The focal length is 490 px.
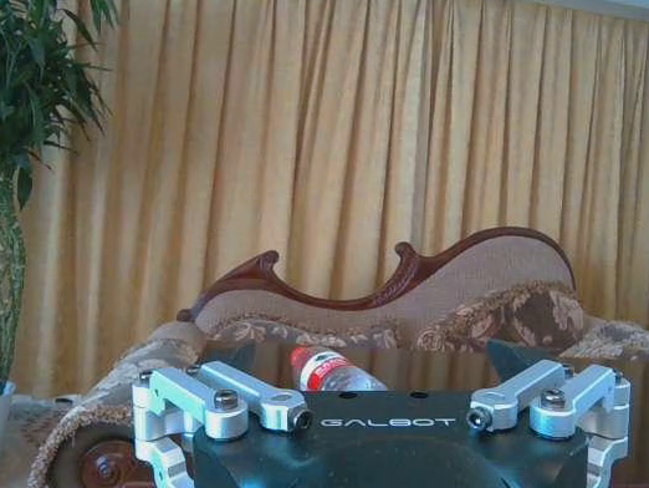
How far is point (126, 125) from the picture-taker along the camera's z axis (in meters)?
2.416

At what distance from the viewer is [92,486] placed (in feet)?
3.512

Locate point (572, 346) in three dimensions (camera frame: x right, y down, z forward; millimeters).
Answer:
(905, 375, 1747)

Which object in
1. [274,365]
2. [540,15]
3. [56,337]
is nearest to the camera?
[274,365]

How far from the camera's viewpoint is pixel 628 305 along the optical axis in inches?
111.13

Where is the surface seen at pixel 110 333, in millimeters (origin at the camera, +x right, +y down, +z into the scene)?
(-1045, 434, 2443)

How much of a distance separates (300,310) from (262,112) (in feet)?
3.622

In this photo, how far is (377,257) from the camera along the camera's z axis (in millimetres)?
2565

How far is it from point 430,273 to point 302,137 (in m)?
0.982

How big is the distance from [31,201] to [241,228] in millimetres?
975

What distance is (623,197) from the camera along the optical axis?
2.794m

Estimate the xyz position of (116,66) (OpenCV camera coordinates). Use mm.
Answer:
(-1007, -859, 2395)

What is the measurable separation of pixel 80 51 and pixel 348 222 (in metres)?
1.532

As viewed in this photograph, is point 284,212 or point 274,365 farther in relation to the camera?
point 284,212

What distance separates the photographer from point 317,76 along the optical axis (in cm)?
252.2

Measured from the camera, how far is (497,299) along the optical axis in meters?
1.864

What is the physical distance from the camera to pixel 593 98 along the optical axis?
274.9 centimetres

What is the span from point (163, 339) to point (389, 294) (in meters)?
0.904

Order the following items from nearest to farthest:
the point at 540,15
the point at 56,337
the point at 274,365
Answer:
the point at 274,365 < the point at 56,337 < the point at 540,15

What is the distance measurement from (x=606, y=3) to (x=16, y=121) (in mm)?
2883

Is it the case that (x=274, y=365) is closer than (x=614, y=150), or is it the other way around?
(x=274, y=365)

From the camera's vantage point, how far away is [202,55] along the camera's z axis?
96.38 inches
